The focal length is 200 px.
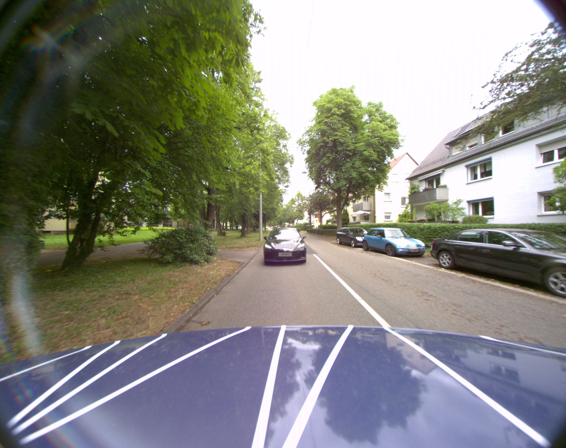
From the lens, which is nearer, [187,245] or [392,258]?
[187,245]

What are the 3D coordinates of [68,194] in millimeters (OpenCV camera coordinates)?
(-5585, -828, 5145)

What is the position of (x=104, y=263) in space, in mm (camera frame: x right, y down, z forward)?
(-7615, 1567, 8407)

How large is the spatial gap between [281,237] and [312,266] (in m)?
3.23

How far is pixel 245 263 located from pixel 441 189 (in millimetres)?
18272

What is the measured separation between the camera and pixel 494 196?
14.0 m

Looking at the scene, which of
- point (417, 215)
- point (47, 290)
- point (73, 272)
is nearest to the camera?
point (47, 290)

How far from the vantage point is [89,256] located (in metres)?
6.20

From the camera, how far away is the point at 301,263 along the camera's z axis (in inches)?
345

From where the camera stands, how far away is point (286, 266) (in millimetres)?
8503

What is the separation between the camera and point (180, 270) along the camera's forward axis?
22.9 ft

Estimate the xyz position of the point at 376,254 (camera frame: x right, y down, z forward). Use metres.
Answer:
(5.22, 1.60, 11.22)

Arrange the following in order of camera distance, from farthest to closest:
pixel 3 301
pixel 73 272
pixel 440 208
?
pixel 440 208, pixel 73 272, pixel 3 301

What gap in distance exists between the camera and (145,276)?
5994mm

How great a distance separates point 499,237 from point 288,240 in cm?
696

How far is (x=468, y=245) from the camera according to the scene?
6550mm

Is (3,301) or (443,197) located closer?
(3,301)

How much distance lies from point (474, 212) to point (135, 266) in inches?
886

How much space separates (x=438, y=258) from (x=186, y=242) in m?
9.52

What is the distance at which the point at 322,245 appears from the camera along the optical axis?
55.6 ft

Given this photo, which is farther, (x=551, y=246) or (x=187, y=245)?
(x=187, y=245)

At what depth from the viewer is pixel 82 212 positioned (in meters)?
5.99

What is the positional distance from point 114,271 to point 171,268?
166cm
